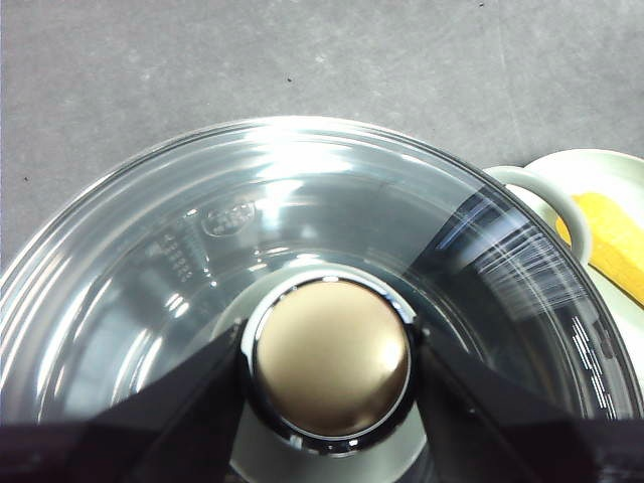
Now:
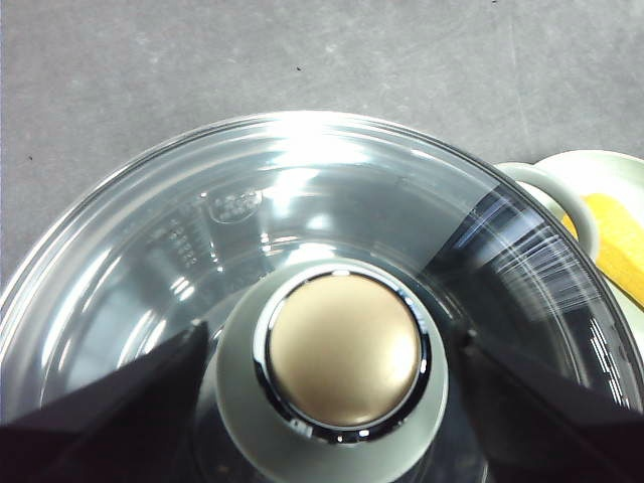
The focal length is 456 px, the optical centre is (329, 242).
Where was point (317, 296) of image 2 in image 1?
[305, 305]
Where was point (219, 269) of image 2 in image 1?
[213, 283]
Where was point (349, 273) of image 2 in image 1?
[338, 279]
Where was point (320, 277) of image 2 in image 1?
[308, 283]
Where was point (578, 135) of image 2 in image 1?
[570, 134]
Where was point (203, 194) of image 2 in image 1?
[195, 209]
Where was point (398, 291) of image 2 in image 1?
[386, 295]
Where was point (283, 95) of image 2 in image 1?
[274, 106]
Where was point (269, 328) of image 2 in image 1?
[255, 338]
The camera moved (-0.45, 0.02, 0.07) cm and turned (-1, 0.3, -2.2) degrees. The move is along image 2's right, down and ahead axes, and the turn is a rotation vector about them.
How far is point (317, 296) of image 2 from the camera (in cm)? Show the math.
Same point in image 1: (305, 305)
Lens distortion: small
With the camera's turn undone = (305, 305) rotated by (1, -0.3, 2.2) degrees = (300, 296)
Parallax in x = 300 − 317 = -17 px
Pixels from centre = 300 − 329 = -29 px
Depth = (focal length × move right − pixels from centre × move ahead) / parallax = (456 × (-0.45) − (-29) × 0.07) / (-17) = (-205.2 − (-2.03)) / (-17) = -203.17 / (-17) = 12.0 cm
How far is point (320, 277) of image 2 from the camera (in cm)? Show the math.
Same point in image 1: (308, 283)
Lens distortion: small
With the camera's turn undone = (308, 283) rotated by (1, -0.3, 2.2) degrees = (304, 274)
Parallax in x = 304 − 320 = -16 px
Pixels from centre = 304 − 329 = -25 px
Depth = (focal length × move right − pixels from centre × move ahead) / parallax = (456 × (-0.45) − (-25) × 0.07) / (-16) = (-205.2 − (-1.75)) / (-16) = -203.45 / (-16) = 12.7 cm
